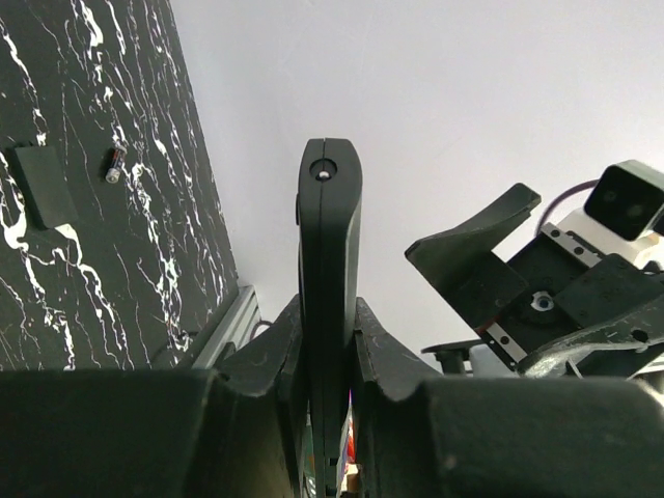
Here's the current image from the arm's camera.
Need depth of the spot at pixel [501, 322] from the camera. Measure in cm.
28.3 centimetres
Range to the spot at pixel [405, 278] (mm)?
803 millimetres
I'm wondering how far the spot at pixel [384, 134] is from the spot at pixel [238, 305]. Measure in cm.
40.0 centimetres
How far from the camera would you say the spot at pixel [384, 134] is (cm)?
72.5 centimetres
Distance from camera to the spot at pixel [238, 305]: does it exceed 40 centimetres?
yes
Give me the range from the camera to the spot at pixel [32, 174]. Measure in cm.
27.0 centimetres
